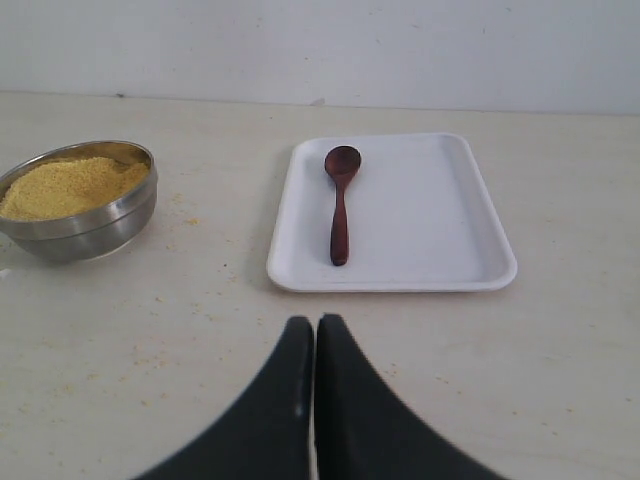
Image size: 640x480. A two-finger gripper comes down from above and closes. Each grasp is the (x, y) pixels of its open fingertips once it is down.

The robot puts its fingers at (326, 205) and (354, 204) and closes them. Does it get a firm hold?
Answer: Yes

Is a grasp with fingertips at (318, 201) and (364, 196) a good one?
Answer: Yes

